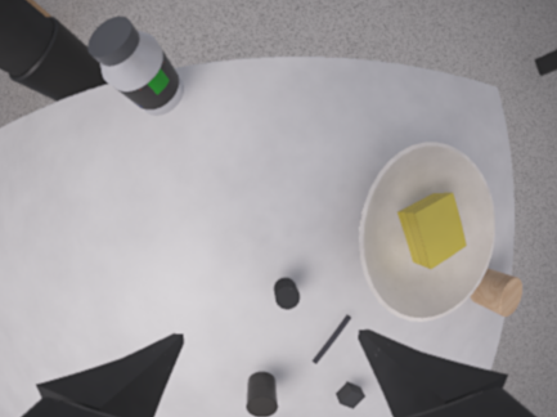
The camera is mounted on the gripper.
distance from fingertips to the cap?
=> about 6.8 cm
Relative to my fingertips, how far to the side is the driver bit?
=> 5.5 cm right
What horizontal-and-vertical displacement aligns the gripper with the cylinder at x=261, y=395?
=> 0.7 cm left / 8.6 cm down
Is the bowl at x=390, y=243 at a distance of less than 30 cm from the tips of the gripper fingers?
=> yes
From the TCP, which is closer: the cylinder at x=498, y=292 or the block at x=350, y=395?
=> the block
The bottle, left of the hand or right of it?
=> left
